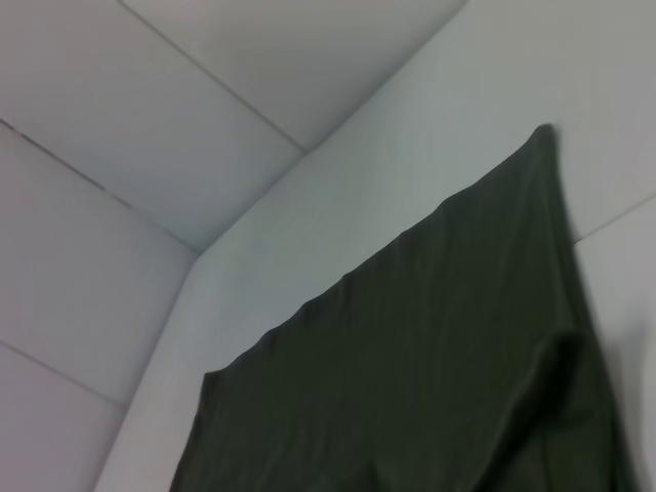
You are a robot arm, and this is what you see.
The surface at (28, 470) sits 931 mm from the camera.
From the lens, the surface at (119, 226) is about 1240 mm away.
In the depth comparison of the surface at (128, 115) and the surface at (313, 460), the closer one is the surface at (313, 460).
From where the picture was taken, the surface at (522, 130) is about 541 mm away.
